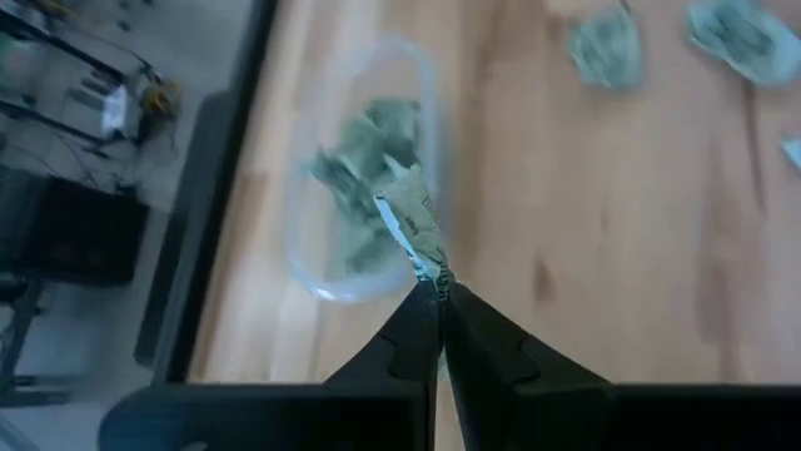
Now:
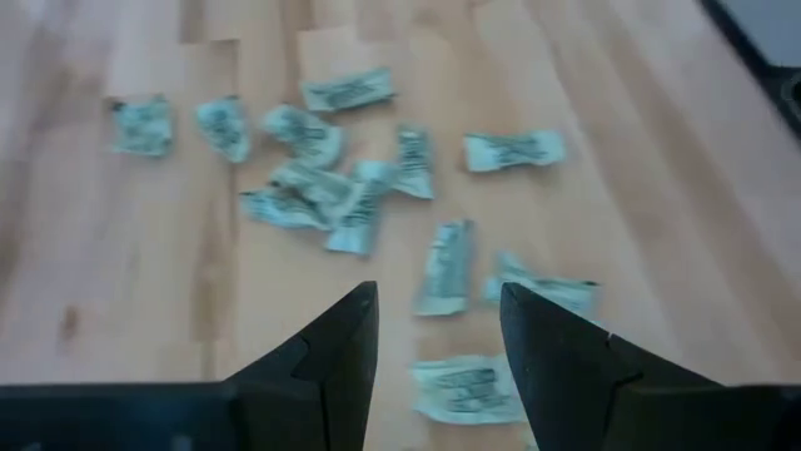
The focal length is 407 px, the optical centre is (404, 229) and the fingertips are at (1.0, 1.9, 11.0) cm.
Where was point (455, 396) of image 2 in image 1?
out of view
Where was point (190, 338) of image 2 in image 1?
[701, 337]
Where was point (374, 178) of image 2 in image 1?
out of view
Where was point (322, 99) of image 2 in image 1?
out of view
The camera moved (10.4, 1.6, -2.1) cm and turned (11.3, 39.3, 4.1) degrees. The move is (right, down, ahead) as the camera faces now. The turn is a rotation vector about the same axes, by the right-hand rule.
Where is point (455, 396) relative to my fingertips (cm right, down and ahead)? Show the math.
Same point in image 1: out of view, so can't triangulate
Depth ≈ 18.5 cm
Right of the camera = (x − centre x) × depth / focal length = (455 − 404) × 18.5 / 407 = 2.3 cm
Down from the camera = (y − centre y) × depth / focal length = (396 − 229) × 18.5 / 407 = 7.6 cm
Offset = (right, down, depth) − fingertips = (2.3, 7.6, 18.5) − (1.0, 1.9, 11.0) = (1.3, 5.7, 7.5) cm
Between the fingers? no
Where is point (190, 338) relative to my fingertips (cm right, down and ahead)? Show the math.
Same point in image 1: (701, 337)
Lens distortion: small
Without the rotation = (701, 337) rotated by (-11.3, -39.3, -4.1) degrees = (396, 389)
Disparity in x = 396 − 190 = 206 px
Pixels from centre = 396 − 404 = -8 px
Depth = (focal length × move right − pixels from centre × move ahead) / disparity = (407 × 10.4 − (-8) × (-2.1)) / 206 = (4232.8 − 16.8) / 206 = 4216 / 206 = 20.5 cm
Right of the camera = (x − centre x) × depth / focal length = (190 − 404) × 20.5 / 407 = -10.8 cm
Down from the camera = (y − centre y) × depth / focal length = (338 − 229) × 20.5 / 407 = 5.5 cm
Offset = (right, down, depth) − fingertips = (-10.8, 5.5, 20.5) − (1.0, 1.9, 11.0) = (-11.8, 3.6, 9.5) cm
Between the fingers? no
